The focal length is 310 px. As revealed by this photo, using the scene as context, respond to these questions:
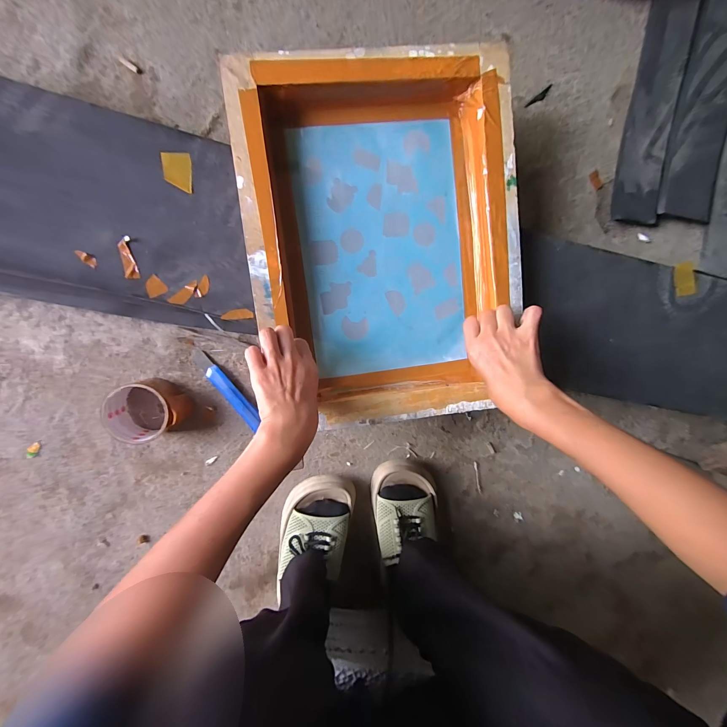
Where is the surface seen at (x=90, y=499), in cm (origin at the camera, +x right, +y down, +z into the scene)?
(-41.0, 20.5, 46.9)

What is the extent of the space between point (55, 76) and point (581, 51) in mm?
716

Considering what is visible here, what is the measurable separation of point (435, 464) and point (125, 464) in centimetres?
48.0

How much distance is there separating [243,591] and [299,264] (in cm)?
52.9

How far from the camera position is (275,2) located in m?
0.41

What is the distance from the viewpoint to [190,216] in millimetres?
375

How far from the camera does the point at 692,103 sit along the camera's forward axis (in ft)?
1.49

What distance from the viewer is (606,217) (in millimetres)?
492

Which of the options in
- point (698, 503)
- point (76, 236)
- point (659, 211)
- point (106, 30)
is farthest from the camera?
point (659, 211)

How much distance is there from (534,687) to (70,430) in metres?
0.60

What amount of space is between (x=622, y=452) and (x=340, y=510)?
363mm

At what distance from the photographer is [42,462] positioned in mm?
456

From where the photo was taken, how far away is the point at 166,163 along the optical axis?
365 mm

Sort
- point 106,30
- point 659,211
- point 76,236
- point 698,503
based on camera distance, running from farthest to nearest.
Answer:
point 659,211
point 106,30
point 76,236
point 698,503

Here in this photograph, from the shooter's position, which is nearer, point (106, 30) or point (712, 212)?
point (106, 30)

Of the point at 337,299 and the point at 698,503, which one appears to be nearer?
the point at 698,503

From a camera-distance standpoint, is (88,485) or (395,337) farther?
(88,485)

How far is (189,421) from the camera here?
0.48 meters

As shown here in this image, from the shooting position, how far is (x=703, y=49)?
443 mm

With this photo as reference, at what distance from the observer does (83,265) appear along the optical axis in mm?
363

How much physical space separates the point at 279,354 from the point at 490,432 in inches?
14.76

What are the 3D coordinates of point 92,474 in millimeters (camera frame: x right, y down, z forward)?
(-404, 165, 466)

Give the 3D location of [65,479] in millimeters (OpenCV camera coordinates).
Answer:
(-439, 171, 460)
